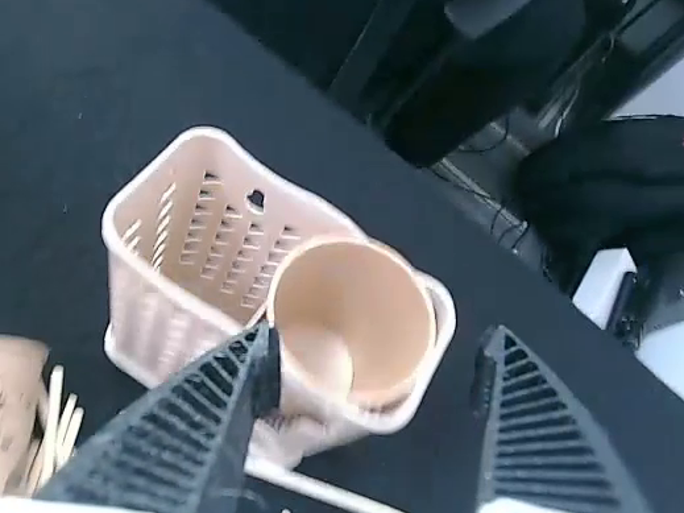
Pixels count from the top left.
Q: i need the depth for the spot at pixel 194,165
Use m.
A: 0.297 m.
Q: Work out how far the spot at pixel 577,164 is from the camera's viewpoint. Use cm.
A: 109.4 cm.
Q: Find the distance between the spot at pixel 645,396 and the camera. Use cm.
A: 47.0 cm.
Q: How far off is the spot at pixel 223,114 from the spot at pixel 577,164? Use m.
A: 0.832 m.
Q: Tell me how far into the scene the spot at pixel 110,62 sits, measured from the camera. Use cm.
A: 42.5 cm.
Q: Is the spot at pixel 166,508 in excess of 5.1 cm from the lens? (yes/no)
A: Yes.
